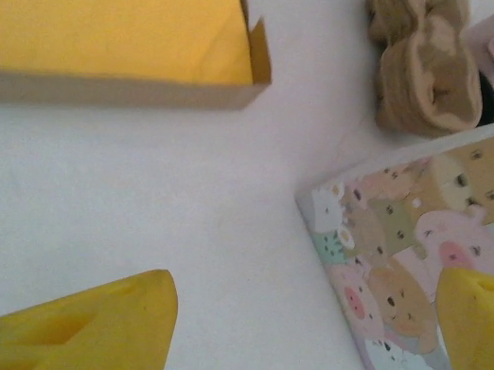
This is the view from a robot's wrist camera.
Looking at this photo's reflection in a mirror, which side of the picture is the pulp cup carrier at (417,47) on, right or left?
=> left
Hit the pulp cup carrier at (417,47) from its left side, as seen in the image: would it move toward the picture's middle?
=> no
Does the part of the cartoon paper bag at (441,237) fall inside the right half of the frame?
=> yes
